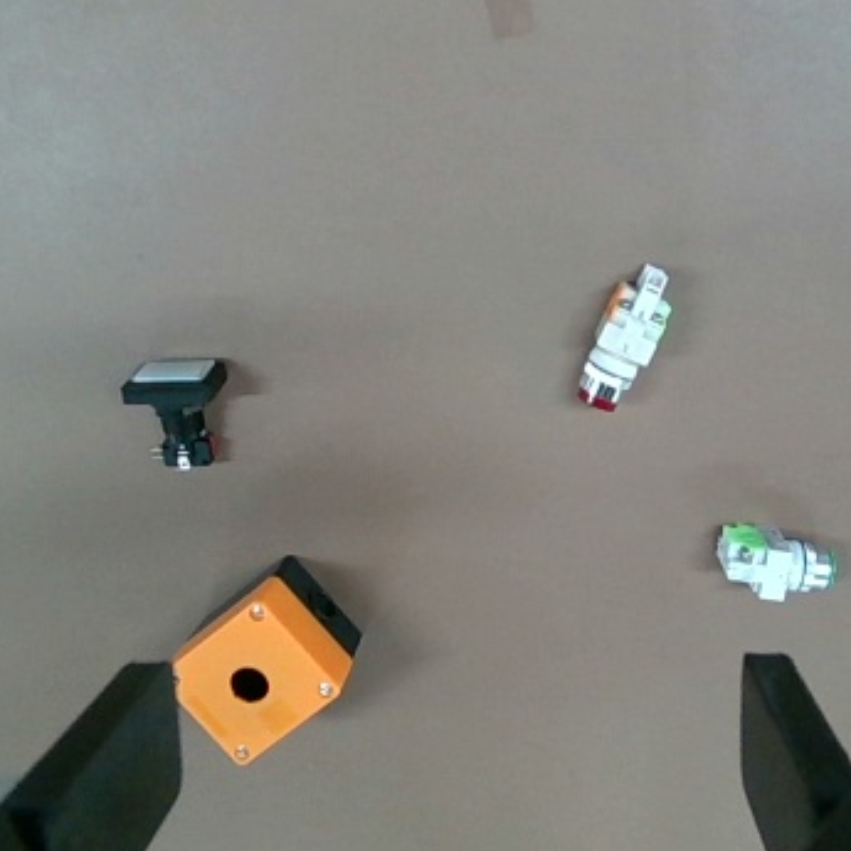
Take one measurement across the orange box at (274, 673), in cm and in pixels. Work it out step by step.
Physical size ~ 7.6 cm
Edge pixels: (224, 613), (310, 717)
Size in the image = sqrt((310 - 224)**2 + (717 - 613)**2) = 135 px
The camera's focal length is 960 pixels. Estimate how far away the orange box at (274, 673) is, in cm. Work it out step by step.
Distance = focal length * physical size / size in the image = 960 * 7.6 / 135 = 54.0 cm
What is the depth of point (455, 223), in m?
0.54
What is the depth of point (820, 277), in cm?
53.9
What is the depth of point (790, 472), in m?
0.56
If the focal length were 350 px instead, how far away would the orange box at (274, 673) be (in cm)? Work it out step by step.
Distance = focal length * physical size / size in the image = 350 * 7.6 / 135 = 19.7 cm
